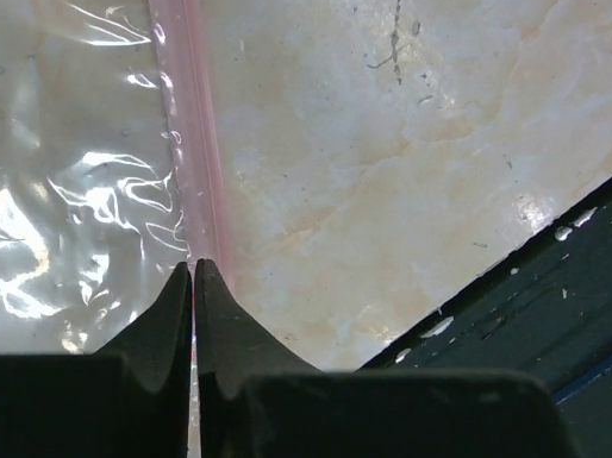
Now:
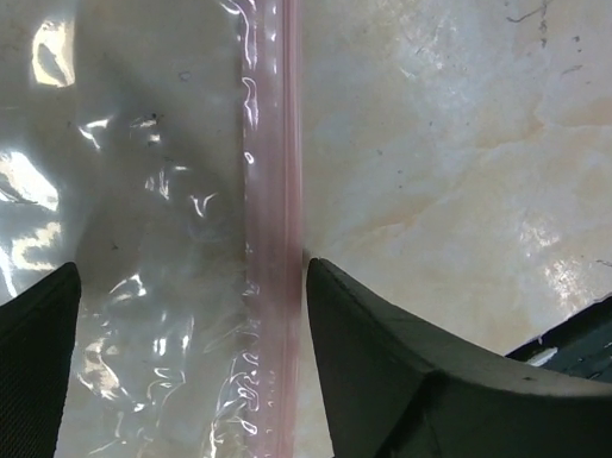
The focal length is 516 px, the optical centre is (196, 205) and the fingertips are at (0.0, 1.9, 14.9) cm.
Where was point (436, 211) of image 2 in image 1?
[337, 217]
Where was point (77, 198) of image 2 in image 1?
[54, 233]
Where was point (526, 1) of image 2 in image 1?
[380, 52]
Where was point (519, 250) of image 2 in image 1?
[409, 241]
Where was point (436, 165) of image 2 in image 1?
[331, 182]
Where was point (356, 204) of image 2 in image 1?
[273, 217]
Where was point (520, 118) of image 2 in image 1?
[392, 139]
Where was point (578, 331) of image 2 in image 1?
[467, 301]
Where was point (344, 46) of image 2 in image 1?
[246, 99]
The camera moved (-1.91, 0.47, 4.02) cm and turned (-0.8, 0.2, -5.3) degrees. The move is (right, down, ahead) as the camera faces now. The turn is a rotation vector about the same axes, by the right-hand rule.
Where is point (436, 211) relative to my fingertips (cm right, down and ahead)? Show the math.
Match in image 1: (337, 217)
Lens distortion: small
Corrected for the turn = (337, 217) rotated by (0.8, -0.2, 5.3) degrees = (334, 223)
Parallax in x = 334 - 436 = -102 px
Pixels from centre = 334 - 196 = 138 px
Depth = (focal length × move right - pixels from centre × move ahead) / parallax = (516 × (-1.91) - 138 × 4.02) / (-102) = (-985.56 - 554.76) / (-102) = -1540.32 / (-102) = 15.1 cm
Right of the camera = (x - centre x) × depth / focal length = (436 - 196) × 15.1 / 516 = 7.0 cm
Down from the camera = (y - centre y) × depth / focal length = (211 - 205) × 15.1 / 516 = 0.2 cm
Offset = (right, down, depth) - fingertips = (7.0, 0.2, 15.1) - (0.0, 1.9, 14.9) = (7.0, -1.7, 0.2) cm
Would closing now pinch that exact spot? no
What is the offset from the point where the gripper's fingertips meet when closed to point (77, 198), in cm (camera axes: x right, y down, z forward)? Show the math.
Match in image 1: (54, 233)
Lens distortion: small
Corrected for the turn = (54, 233) rotated by (0.8, -0.2, 5.3) degrees = (50, 212)
Parallax in x = 50 - 77 = -27 px
Pixels from centre = 50 - 196 = -146 px
Depth = (focal length × move right - pixels from centre × move ahead) / parallax = (516 × (-1.91) - (-146) × 4.02) / (-27) = (-985.56 - (-586.92)) / (-27) = -398.64 / (-27) = 14.8 cm
Right of the camera = (x - centre x) × depth / focal length = (77 - 196) × 14.8 / 516 = -3.4 cm
Down from the camera = (y - centre y) × depth / focal length = (198 - 205) × 14.8 / 516 = -0.2 cm
Offset = (right, down, depth) - fingertips = (-3.4, -0.2, 14.8) - (0.0, 1.9, 14.9) = (-3.4, -2.1, -0.1) cm
Would closing now pinch that exact spot? no
